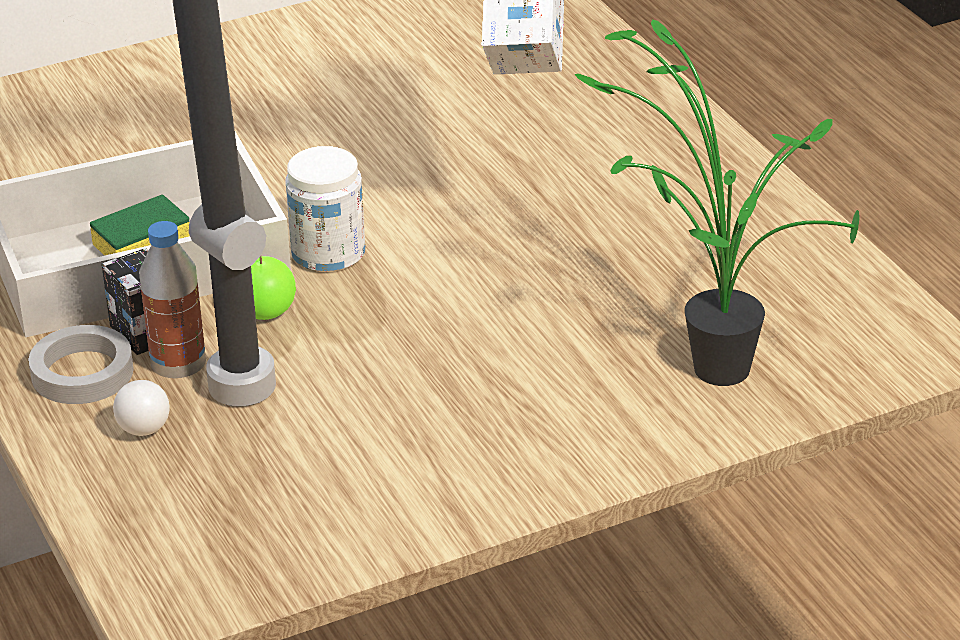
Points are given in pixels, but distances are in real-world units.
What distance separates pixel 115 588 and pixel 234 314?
12.67 inches

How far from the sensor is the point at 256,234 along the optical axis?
242.9 centimetres

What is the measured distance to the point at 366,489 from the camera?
2.420m

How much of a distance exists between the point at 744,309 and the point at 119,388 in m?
0.654

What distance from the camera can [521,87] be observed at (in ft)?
9.983

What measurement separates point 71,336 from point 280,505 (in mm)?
350

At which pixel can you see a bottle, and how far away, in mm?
(171, 305), 2519 mm

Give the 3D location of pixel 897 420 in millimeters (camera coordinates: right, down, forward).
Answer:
(429, 103, 2518)

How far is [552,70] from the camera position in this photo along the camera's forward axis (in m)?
2.553

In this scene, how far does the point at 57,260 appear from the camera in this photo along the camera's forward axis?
275.1 centimetres

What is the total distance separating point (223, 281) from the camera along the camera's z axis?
8.050 ft

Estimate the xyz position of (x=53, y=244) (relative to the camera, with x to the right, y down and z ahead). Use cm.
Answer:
(-48.3, -8.6, 277.7)

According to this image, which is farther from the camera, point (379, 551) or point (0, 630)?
point (0, 630)

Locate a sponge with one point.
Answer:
(135, 225)

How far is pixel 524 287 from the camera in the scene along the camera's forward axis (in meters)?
2.694

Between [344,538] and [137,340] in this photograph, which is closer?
[344,538]

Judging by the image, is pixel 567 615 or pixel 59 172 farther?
pixel 567 615

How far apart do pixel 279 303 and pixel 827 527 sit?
120.7 centimetres

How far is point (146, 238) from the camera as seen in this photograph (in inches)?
107.75
